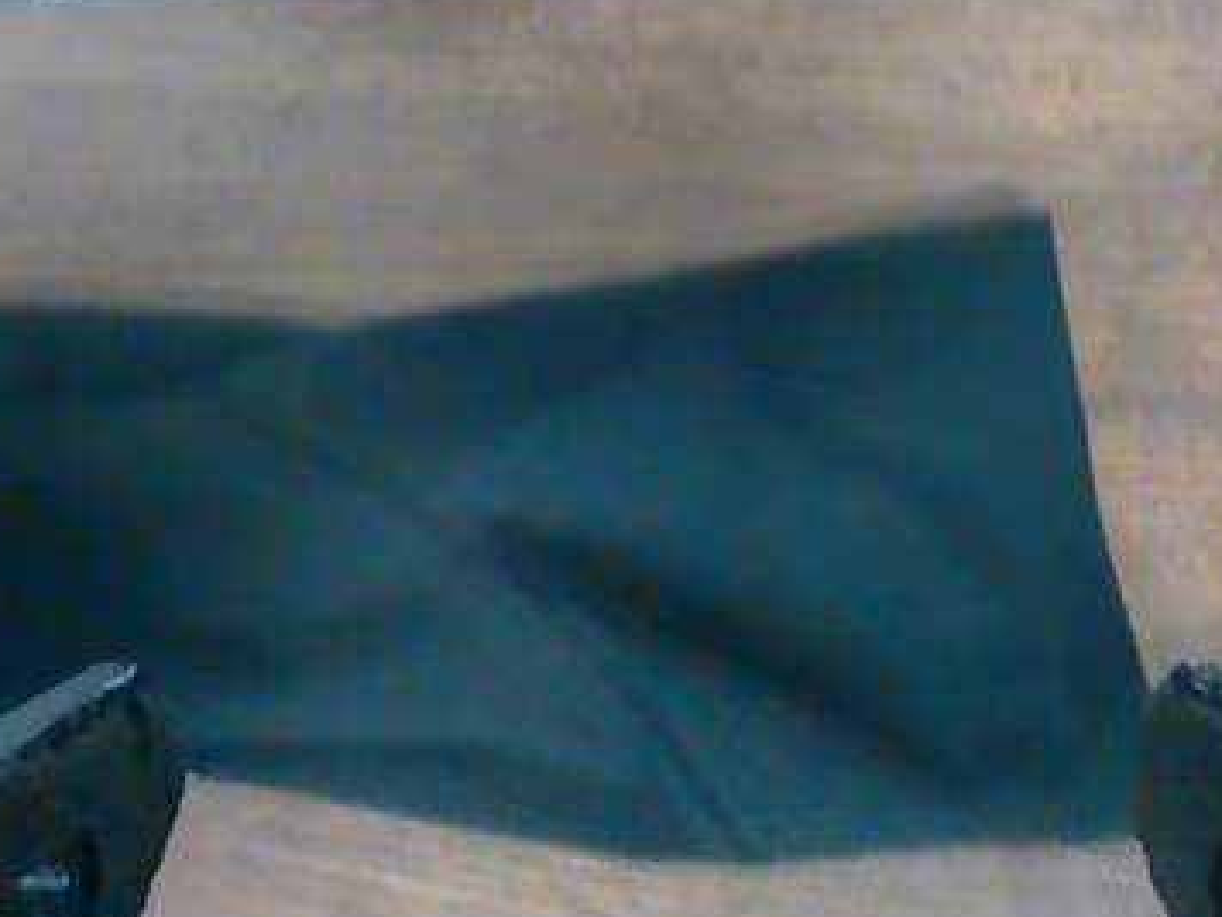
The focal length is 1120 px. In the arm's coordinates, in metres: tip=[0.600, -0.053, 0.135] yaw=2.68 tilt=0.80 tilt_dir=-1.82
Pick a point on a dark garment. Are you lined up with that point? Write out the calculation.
Dark garment: pixel (609, 568)
Where the gripper would land if lowered straight down: (797, 725)
Gap right in the picture ≈ -0.039 m
Gap up in the picture ≈ 0.032 m
Picture right, in the arm's axes = (cos(yaw), sin(yaw)) = (cos(2.68), sin(2.68)) = (-0.895, 0.445)
Picture up, in the arm's axes = (-sin(yaw), cos(yaw)) = (-0.445, -0.895)
Move = gap right · picture right + gap up · picture up = -0.039 · (-0.895, 0.445) + 0.032 · (-0.445, -0.895) = (0.021, -0.046) m
Target = tip + move = (0.600, -0.053) + (0.021, -0.046) = (0.621, -0.099) m
Length of the move = √(0.021² + (-0.046)²) = 0.051 m
Lined up (within 0.02 m)? 0.051 ≥ 0.02, so no
